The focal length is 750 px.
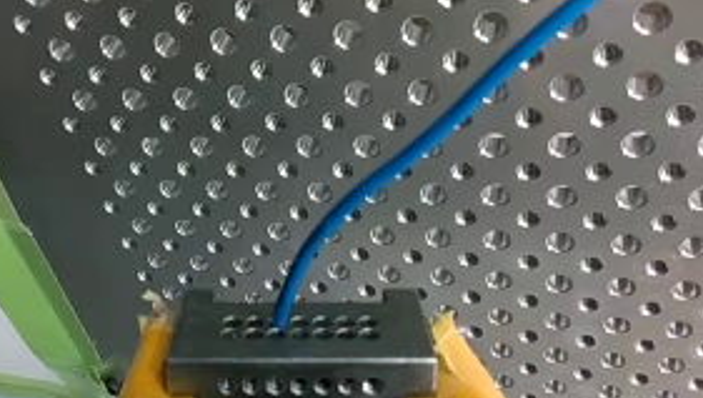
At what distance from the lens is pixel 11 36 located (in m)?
0.25

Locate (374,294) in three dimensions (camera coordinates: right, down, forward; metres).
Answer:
(0.009, 0.038, 0.303)

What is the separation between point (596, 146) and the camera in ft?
0.77

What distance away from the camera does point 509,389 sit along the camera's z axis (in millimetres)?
323

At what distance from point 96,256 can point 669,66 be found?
9.21 inches

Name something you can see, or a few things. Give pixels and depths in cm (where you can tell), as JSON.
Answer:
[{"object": "blue cable", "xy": [416, 143]}, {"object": "perforated table", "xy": [631, 294], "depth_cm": 27.2}]

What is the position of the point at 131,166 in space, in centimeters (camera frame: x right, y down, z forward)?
(-8.4, -1.3, 28.2)

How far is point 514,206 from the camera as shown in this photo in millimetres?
256

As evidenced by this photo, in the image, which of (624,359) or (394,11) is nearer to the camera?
(394,11)

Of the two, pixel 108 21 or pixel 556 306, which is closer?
pixel 108 21

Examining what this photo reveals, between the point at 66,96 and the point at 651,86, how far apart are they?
0.625 feet

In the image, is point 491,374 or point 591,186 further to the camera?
point 491,374

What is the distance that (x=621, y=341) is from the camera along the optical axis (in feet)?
0.95

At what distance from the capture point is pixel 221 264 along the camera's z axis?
30.9cm

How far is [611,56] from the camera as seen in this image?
218 millimetres

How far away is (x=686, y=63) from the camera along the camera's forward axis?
213 millimetres

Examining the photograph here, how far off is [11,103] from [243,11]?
0.10 meters

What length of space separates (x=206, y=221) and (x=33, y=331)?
0.15 m
